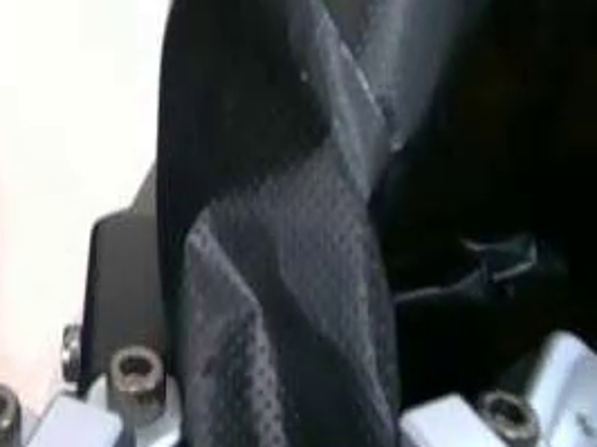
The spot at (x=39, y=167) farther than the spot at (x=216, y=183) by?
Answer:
Behind the spot at (x=216, y=183), at a greater camera distance, sits the spot at (x=39, y=167), by 35.8 cm.
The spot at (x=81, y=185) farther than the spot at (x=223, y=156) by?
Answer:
Behind the spot at (x=223, y=156), at a greater camera distance, sits the spot at (x=81, y=185), by 39.2 cm.
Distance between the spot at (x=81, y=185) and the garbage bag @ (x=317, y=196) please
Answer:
Straight-line distance, the spot at (x=81, y=185) to the garbage bag @ (x=317, y=196): 42.5 cm.
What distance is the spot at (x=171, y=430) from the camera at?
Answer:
The spot at (x=171, y=430) appears at a camera distance of 8.8 cm.
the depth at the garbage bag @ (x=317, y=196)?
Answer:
Measured from the camera, the garbage bag @ (x=317, y=196) is 8.8 cm away.
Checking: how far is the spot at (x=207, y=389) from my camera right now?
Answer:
From the look of it, the spot at (x=207, y=389) is 8.5 cm from the camera.
